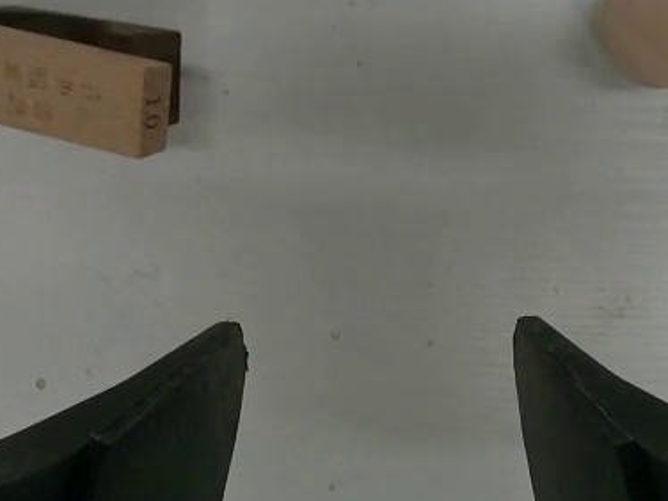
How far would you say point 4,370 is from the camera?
11.61 inches

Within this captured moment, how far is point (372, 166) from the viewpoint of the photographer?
0.22 metres

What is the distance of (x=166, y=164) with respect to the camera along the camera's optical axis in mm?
240

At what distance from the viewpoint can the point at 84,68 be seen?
0.619 feet

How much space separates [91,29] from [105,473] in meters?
0.17

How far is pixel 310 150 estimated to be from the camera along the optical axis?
0.731 feet

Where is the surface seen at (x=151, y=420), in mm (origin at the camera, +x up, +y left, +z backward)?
(-23, 24, -97)

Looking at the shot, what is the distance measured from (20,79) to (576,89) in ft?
0.50

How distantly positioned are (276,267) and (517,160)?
3.48 inches

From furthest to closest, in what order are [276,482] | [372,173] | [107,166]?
[276,482], [107,166], [372,173]

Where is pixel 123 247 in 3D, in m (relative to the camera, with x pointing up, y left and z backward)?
(0.001, 0.074, -0.257)

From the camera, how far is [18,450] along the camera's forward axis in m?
0.09

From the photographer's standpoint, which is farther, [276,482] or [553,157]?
[276,482]

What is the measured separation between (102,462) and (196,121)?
0.539ft

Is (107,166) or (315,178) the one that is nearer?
(315,178)

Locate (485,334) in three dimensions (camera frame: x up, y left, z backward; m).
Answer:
(-0.027, -0.049, -0.225)

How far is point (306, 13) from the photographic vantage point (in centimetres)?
20.9

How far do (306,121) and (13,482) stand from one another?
163 millimetres

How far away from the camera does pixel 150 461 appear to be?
9.6 cm

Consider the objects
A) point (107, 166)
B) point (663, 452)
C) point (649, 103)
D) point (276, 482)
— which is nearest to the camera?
point (663, 452)

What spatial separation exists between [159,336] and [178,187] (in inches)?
2.33

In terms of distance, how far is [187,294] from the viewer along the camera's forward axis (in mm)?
255

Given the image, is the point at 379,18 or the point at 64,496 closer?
the point at 64,496
